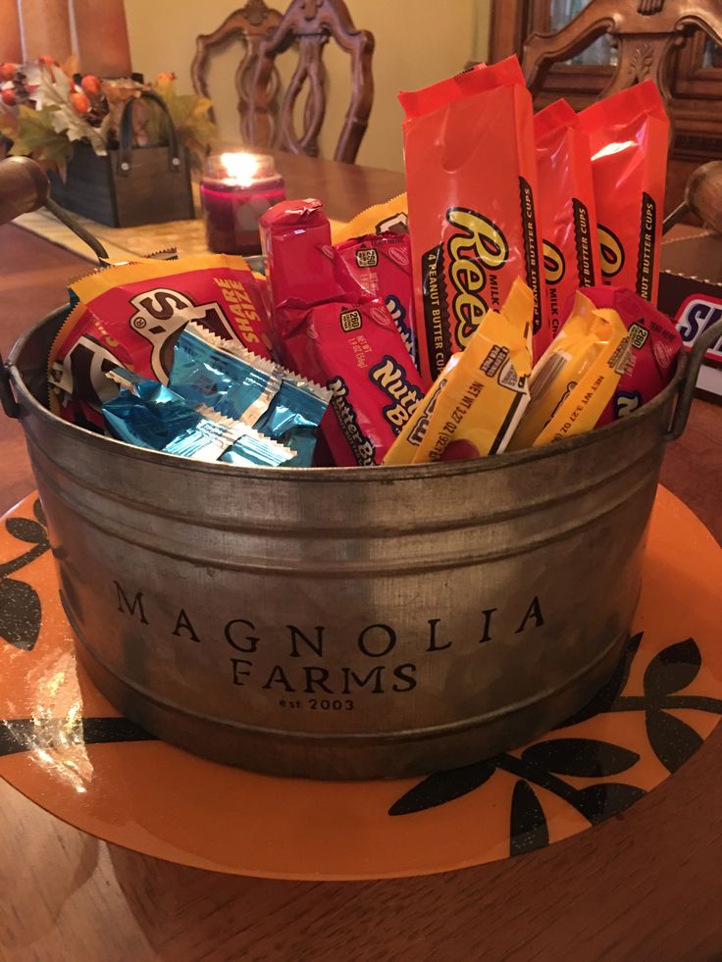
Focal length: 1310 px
Q1. Depth of the glass jar candle at (x=237, y=199) minus depth of the bucket rim at (x=335, y=472)? Don't use digits.
A1. Sixty-six centimetres

Q2. Need depth of the point at (x=323, y=751) from the camera. Don't use digits.
A2. Sixty-two centimetres

Q3. what depth is the orange reese's wrapper at (x=470, y=207) at
Don't use digits.
A3. Sixty-eight centimetres

Q4. If you stretched a string from the yellow candy wrapper at (x=476, y=391) straight to the glass jar candle at (x=237, y=199), how long would it be? Don't use digits.
A4. Sixty-nine centimetres

Q5. depth from camera for the yellow candy wrapper at (x=476, y=391)
Don't use digits.
A5. Fifty-seven centimetres

